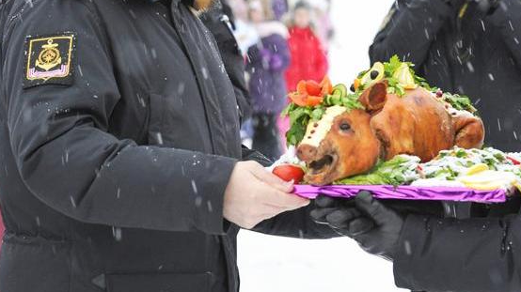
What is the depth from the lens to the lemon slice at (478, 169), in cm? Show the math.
Edge pixels: (465, 172), (488, 166)
Actual size parallel to the image plane: about 6.2 cm
Apparent size = sqrt((488 - 465)^2 + (172 - 166)^2) = 24 px
Focal length: about 940 px
Depth = focal length * actual size / apparent size = 940 * 6.2 / 24 = 242.8 cm
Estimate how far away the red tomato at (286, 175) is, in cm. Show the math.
Edge pixels: (272, 169), (303, 176)
Actual size parallel to the image plane: about 8.1 cm
Apparent size = sqrt((303 - 272)^2 + (176 - 169)^2) = 32 px
Depth = focal length * actual size / apparent size = 940 * 8.1 / 32 = 237.9 cm
